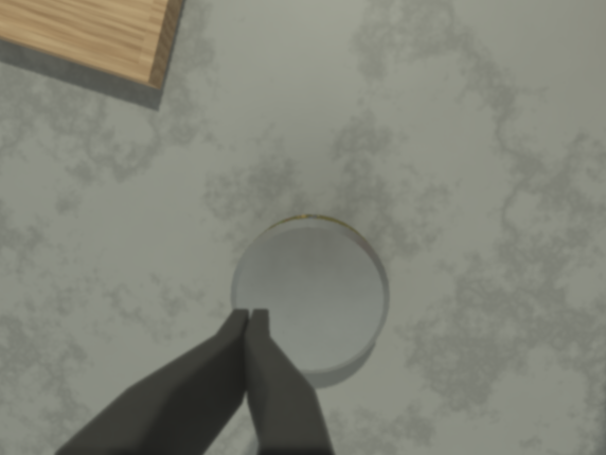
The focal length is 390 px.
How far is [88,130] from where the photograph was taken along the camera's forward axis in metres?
0.232

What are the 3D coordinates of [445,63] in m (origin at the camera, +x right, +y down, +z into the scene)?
(0.080, -0.092, 0.219)

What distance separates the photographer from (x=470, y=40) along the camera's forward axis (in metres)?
0.217

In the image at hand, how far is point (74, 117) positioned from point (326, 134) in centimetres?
14.8

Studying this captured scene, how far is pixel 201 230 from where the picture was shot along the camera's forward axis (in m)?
0.236

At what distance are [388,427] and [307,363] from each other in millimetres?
86

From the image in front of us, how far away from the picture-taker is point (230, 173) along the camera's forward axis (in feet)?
0.758

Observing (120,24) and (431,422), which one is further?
(431,422)

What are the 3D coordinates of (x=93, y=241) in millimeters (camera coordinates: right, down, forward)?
(-128, 9, 239)

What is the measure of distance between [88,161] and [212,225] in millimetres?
82

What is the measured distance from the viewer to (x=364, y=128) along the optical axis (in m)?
0.225

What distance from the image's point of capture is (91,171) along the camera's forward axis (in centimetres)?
23.4

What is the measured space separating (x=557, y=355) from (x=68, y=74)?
0.337 meters

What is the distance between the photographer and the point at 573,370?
0.236 m

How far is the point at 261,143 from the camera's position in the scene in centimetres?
22.8
